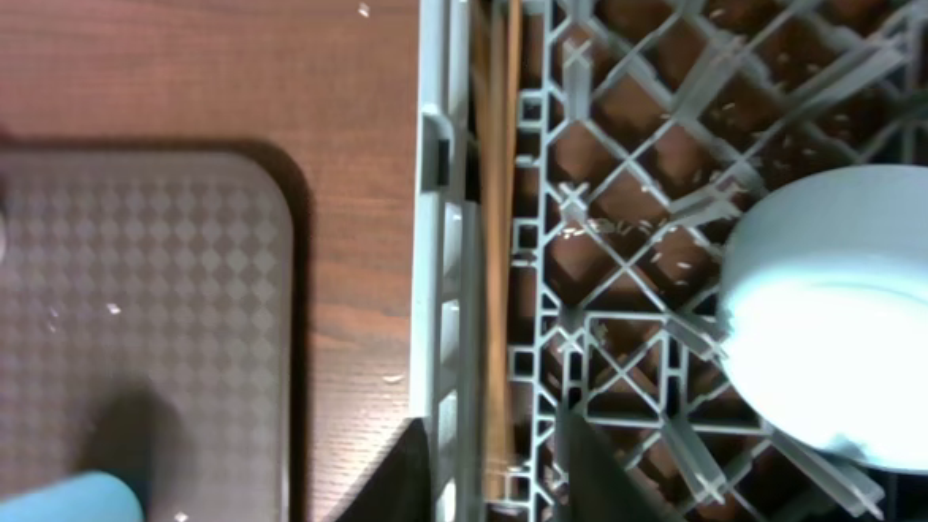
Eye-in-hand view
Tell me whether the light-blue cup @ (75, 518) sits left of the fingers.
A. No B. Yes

B

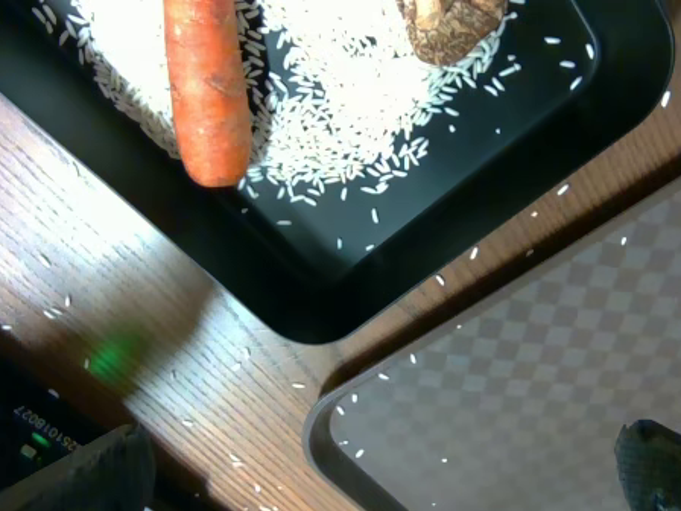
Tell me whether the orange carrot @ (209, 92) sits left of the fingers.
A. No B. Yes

B

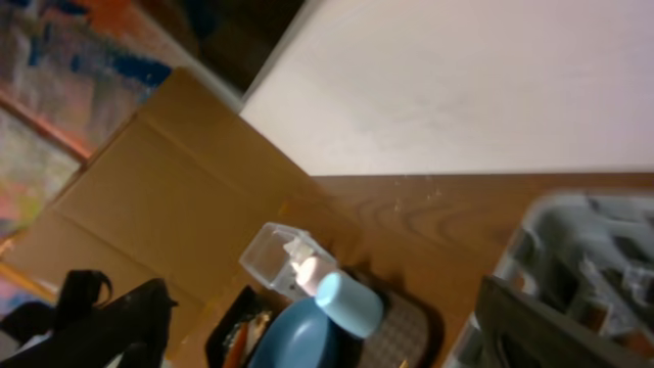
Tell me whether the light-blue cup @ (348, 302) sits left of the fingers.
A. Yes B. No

B

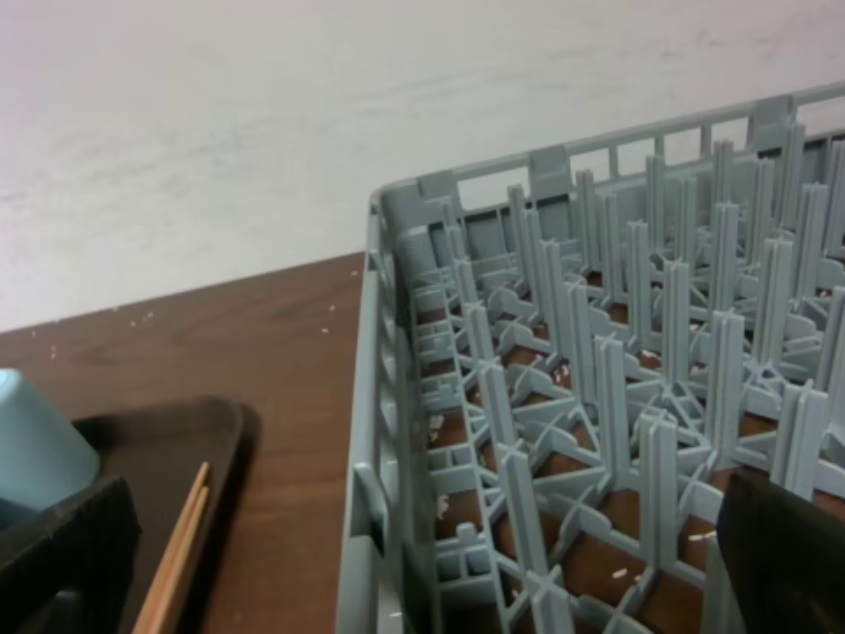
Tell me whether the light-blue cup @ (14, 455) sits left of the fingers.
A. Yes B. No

A

